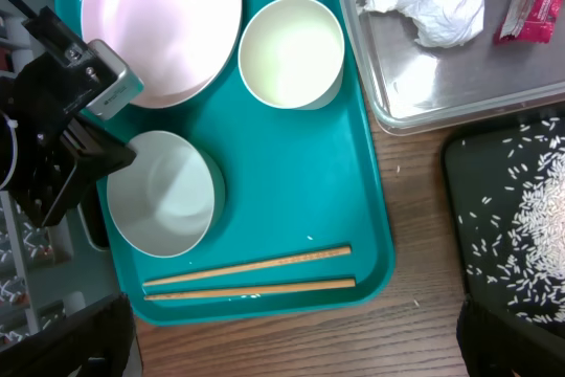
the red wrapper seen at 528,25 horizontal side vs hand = right
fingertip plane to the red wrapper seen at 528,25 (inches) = 7.2
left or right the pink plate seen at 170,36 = left
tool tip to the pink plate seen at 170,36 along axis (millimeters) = 312
